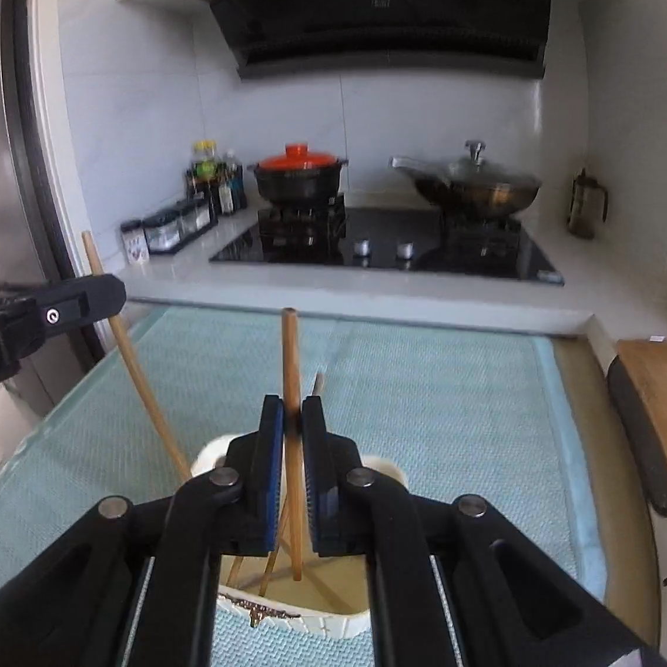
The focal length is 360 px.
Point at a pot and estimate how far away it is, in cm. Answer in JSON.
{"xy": [300, 177], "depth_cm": 78.4}
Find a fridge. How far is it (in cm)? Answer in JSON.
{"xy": [0, 206], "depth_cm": 74.8}
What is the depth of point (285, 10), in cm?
69.5
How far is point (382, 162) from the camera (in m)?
1.01
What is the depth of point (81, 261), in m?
0.72
